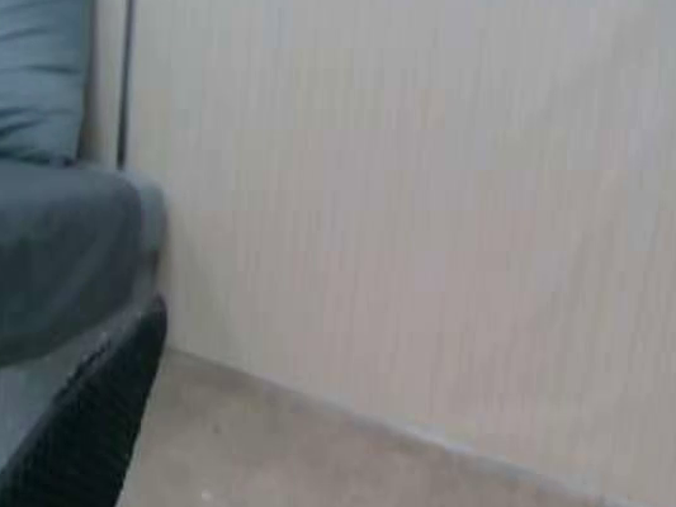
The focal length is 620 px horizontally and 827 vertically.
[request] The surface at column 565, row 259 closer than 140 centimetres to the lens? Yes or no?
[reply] yes
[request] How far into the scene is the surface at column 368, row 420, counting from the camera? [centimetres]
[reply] It's 126.9 centimetres away.
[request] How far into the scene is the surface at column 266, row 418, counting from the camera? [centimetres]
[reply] Roughly 121.2 centimetres.
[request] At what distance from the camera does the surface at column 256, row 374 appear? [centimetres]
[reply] Approximately 138.2 centimetres.
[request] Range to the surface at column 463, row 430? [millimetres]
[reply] I'd say 1219 millimetres.
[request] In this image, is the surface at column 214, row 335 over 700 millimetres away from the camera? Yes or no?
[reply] yes
